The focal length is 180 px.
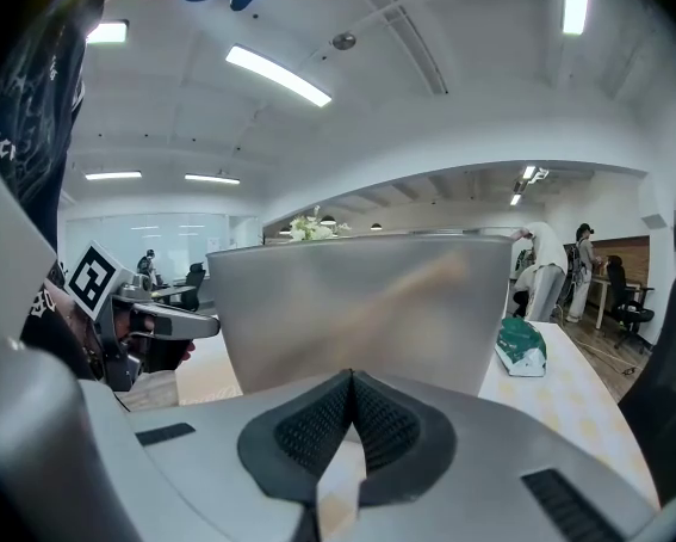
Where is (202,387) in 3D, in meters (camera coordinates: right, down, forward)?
(-0.278, 0.228, 0.277)

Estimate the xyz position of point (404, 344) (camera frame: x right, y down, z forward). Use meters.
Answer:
(0.050, 0.055, 0.123)

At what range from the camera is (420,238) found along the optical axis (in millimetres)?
111

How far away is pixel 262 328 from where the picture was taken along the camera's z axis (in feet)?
0.574

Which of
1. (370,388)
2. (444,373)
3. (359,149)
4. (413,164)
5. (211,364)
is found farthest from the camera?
(359,149)

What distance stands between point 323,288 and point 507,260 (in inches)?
5.31

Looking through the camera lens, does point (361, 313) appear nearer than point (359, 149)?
Yes

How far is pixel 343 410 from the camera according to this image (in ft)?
0.283

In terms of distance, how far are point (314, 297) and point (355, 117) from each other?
377.6 cm

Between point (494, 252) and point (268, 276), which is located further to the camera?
point (268, 276)

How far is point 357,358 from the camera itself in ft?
0.469

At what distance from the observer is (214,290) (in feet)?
0.662

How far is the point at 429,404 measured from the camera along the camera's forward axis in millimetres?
59

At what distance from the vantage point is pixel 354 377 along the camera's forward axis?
0.308 feet

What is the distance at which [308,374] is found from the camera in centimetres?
16.2

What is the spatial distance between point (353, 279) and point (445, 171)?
2743 millimetres

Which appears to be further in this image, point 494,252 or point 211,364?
point 211,364

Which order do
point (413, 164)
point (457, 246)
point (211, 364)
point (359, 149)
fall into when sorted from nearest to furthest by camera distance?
point (457, 246), point (211, 364), point (413, 164), point (359, 149)

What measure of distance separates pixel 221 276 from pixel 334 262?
0.144 meters

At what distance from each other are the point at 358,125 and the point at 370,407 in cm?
372.2

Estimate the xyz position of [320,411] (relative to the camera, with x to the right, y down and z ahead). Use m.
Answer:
(-0.009, 0.065, 0.070)

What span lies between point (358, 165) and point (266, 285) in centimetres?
327.5

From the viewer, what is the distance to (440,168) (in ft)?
6.620
